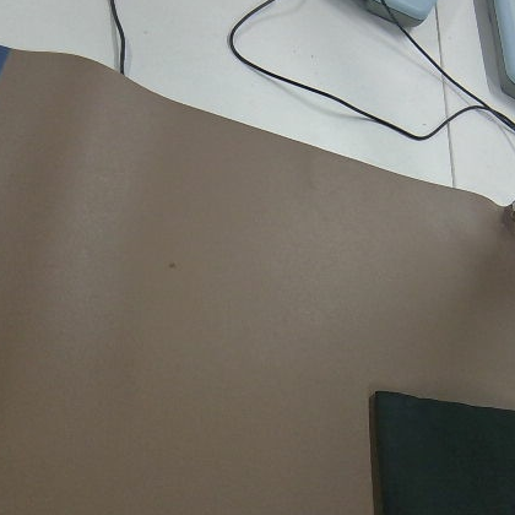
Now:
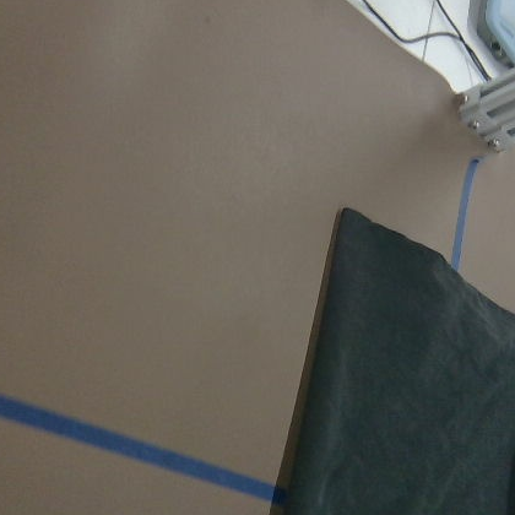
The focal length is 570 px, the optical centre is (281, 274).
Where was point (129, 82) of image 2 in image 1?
[83, 402]
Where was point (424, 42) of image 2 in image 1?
[446, 127]
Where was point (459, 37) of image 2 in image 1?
[483, 106]
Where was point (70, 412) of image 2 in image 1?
out of view
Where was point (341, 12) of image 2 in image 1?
[334, 175]
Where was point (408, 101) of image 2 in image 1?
[447, 244]
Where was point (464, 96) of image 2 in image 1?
out of view
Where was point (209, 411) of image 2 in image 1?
out of view
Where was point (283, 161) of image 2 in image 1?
[309, 407]
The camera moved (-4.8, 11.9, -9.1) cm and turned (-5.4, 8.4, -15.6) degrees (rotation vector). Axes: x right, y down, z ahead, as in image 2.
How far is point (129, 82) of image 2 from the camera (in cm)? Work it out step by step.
Same point in image 1: (83, 402)
Lens distortion: small
With the camera's turn undone = (83, 402) rotated by (5.4, -8.4, 15.6) degrees = (-34, 281)
Shift in y = 281 - 82 = 199 px
Pixels from centre = 281 - 274 = 7 px
Depth = (focal length * move down - pixels from centre * move ahead) / shift = (570 * 11.9 - 7 * (-9.1)) / 199 = (6783 - (-63.7)) / 199 = 6846.7 / 199 = 34.4 cm
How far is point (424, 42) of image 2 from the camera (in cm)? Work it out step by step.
Same point in image 1: (446, 127)
Lens distortion: small
With the camera's turn undone = (446, 127) rotated by (5.4, -8.4, 15.6) degrees = (402, 114)
Shift in y = 114 - 42 = 72 px
Pixels from centre = 114 - 274 = -160 px
Depth = (focal length * move down - pixels from centre * move ahead) / shift = (570 * 11.9 - (-160) * (-9.1)) / 72 = (6783 - 1456) / 72 = 5327 / 72 = 74.0 cm
